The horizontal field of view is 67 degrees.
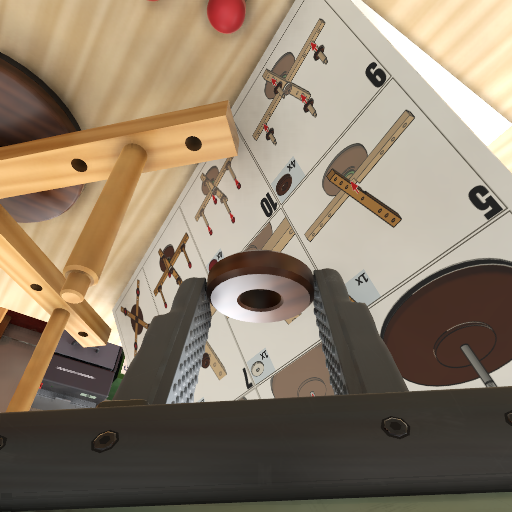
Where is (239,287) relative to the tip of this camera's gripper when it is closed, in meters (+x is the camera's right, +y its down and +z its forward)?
(-0.008, -0.004, -0.015)

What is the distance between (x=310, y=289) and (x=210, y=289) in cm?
3.9

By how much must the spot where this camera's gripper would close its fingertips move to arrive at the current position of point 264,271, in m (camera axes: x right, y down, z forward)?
(0.001, -0.010, -0.023)

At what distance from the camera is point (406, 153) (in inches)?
7.58

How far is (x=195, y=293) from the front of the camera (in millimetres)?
147

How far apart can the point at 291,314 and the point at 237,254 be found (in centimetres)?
4.0

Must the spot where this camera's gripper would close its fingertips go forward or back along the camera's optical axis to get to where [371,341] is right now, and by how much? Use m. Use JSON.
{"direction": "back", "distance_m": 0.054}

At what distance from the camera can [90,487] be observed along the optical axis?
0.06m

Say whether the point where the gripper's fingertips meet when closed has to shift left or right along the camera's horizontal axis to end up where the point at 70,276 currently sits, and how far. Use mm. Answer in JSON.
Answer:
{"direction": "left", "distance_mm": 85}

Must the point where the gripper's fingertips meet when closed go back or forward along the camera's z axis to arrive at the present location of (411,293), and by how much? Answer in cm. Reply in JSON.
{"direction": "forward", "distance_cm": 3.0}

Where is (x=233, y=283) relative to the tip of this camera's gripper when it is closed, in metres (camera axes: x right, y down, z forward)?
(-0.011, -0.006, -0.017)

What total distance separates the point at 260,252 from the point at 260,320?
4.0cm

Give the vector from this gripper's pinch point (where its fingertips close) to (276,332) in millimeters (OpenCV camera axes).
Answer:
(12, 37, 104)

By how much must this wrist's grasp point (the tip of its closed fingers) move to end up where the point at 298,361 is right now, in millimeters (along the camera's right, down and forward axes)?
(26, 53, 90)

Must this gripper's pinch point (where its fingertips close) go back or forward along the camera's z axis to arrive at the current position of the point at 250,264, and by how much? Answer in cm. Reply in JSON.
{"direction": "back", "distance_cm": 2.3}

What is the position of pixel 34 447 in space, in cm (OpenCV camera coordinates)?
(-3.9, 3.4, 6.8)

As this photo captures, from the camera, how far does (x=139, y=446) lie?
2.62 inches

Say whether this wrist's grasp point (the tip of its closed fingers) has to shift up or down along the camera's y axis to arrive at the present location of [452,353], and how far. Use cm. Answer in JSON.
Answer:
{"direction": "down", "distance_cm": 2.9}

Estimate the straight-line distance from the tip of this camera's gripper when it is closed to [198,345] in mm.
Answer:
40

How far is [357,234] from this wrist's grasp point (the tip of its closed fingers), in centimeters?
8.0
